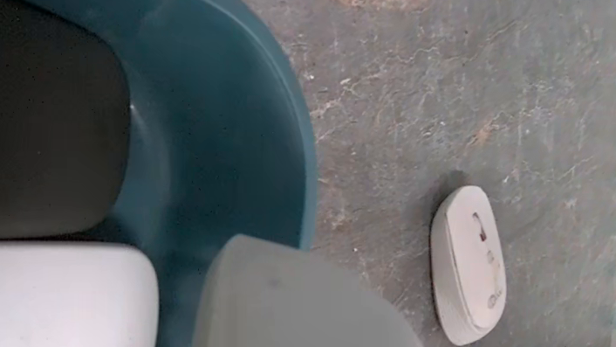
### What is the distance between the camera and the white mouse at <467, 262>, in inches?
14.0 in from the camera.

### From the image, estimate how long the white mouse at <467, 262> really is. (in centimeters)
Maybe 8.9 cm.

